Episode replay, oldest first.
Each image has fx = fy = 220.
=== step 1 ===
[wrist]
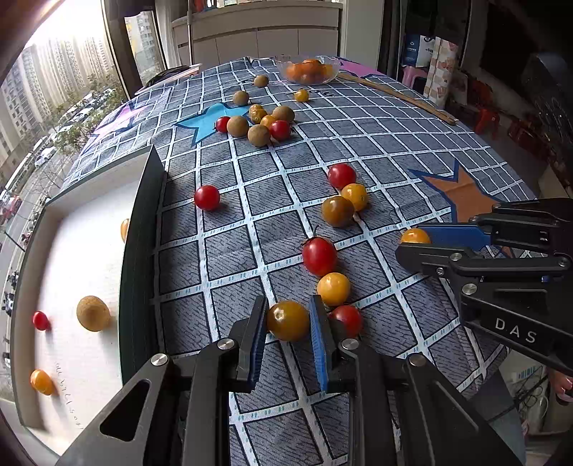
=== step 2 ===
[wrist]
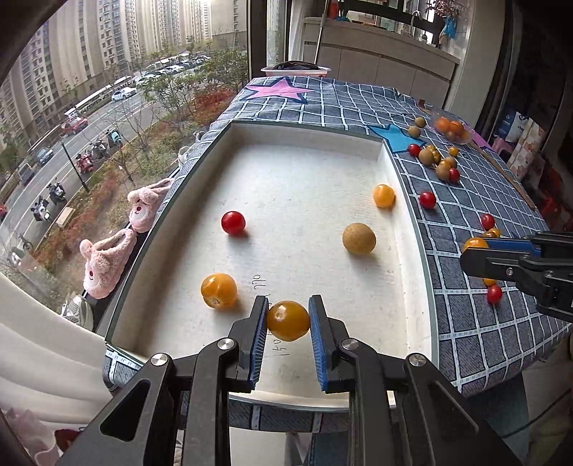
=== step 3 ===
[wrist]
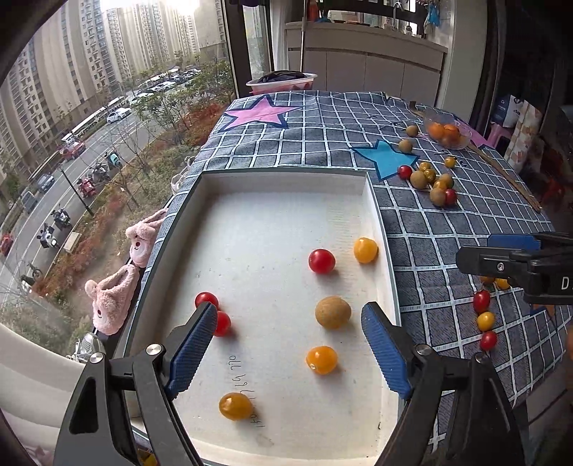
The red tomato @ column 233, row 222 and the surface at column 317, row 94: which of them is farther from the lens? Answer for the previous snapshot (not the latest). the surface at column 317, row 94
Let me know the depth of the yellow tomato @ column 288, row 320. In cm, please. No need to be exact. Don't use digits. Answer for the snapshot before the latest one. eleven centimetres
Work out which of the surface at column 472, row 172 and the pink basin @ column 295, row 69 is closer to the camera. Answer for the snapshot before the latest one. the surface at column 472, row 172
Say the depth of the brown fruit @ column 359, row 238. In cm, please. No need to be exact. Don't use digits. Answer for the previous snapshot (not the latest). sixteen centimetres
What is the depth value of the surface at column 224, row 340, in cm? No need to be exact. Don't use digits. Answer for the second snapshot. eight centimetres
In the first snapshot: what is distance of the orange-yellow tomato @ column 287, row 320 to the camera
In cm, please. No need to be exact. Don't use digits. eleven centimetres
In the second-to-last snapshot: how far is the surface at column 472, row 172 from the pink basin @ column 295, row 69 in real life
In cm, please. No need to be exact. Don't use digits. one hundred five centimetres
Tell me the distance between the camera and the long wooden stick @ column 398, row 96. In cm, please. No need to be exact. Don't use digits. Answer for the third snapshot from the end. thirty-two centimetres
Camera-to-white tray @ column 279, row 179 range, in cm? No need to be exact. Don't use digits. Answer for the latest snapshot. twenty-six centimetres
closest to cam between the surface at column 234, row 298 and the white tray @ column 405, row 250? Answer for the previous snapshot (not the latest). the surface at column 234, row 298
